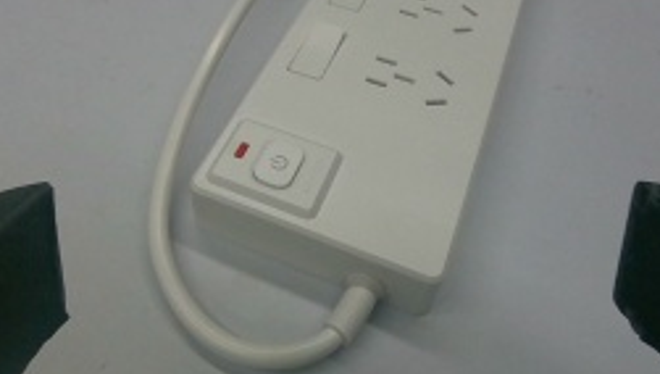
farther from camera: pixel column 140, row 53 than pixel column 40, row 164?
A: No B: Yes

B

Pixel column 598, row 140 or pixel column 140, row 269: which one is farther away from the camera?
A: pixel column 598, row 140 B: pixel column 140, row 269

A

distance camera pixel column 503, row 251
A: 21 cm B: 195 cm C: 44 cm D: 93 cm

A

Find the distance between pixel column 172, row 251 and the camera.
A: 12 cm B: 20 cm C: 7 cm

B

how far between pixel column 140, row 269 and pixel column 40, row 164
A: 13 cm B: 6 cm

B

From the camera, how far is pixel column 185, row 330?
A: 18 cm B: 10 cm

A

